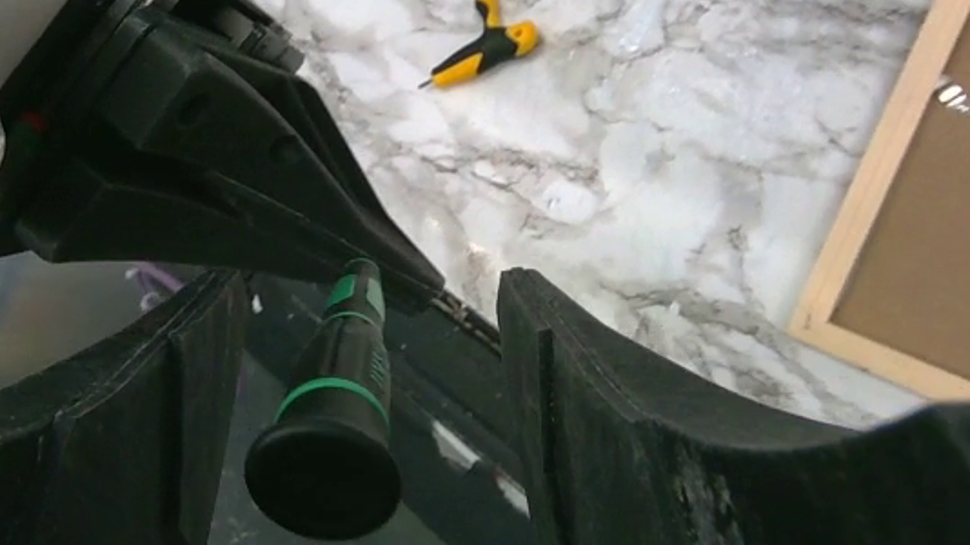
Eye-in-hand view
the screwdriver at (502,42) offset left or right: Right by 7 centimeters
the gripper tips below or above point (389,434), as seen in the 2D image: Above
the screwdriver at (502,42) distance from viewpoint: 46 centimeters
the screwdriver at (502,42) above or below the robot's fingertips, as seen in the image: Above
